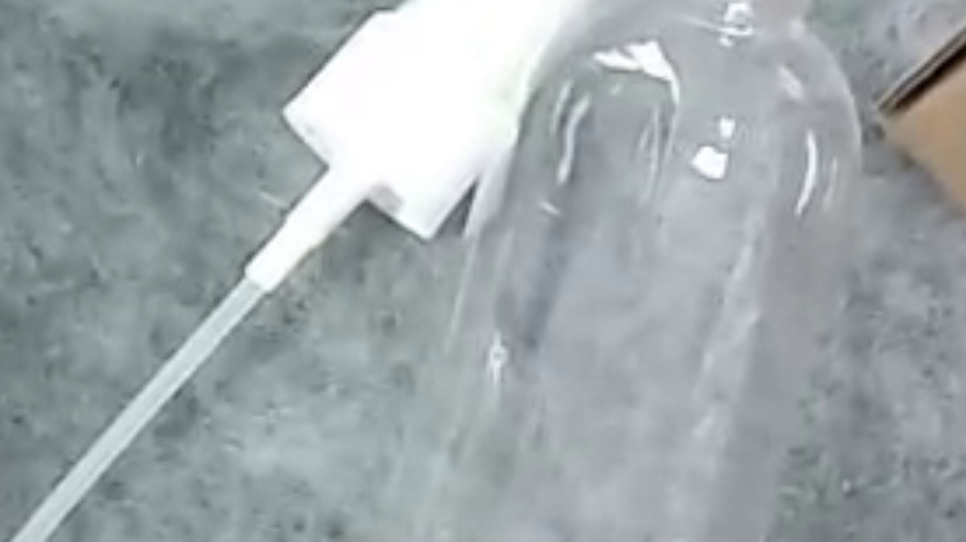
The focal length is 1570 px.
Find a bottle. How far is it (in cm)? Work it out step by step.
Pixel: (593, 456)
Edges: (455, 305), (800, 398)
Apparent span = sqrt((800 - 455)**2 + (398 - 305)**2) = 357 px
Physical span ~ 4.6 cm
Depth = focal length * physical span / apparent span = 1570 * 4.6 / 357 = 20.2 cm
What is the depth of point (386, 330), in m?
0.201
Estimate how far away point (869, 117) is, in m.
0.202
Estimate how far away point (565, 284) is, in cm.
20.1
